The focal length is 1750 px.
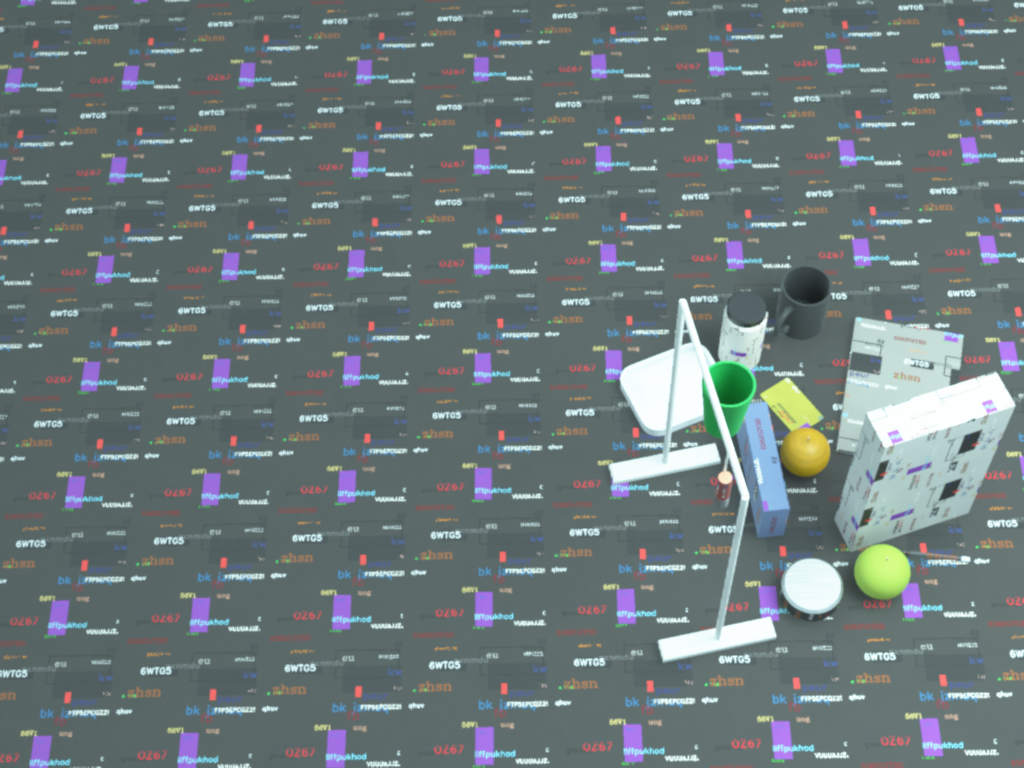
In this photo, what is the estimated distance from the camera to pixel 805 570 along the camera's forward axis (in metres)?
2.43

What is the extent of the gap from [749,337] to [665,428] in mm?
205

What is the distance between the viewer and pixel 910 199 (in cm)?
279.9

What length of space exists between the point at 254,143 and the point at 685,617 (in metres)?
1.08

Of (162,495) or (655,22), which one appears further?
(655,22)

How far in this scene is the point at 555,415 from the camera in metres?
2.60

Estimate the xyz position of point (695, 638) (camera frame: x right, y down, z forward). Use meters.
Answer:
(0.252, 0.349, 2.401)

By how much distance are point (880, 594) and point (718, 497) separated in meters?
0.38

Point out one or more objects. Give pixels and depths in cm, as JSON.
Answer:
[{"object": "tray", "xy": [654, 388], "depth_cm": 262.2}, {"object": "box", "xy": [922, 460], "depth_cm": 229.4}]

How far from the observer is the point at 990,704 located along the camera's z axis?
2.35m

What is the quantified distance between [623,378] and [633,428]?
0.08 meters

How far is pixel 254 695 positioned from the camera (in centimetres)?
238.4

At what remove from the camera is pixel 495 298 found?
8.913ft

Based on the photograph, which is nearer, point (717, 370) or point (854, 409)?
point (717, 370)

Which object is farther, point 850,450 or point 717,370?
point 850,450

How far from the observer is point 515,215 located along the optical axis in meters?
2.80

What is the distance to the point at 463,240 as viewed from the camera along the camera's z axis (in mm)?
2776

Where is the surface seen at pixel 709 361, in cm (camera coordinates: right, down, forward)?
(29.7, -3.4, 263.1)
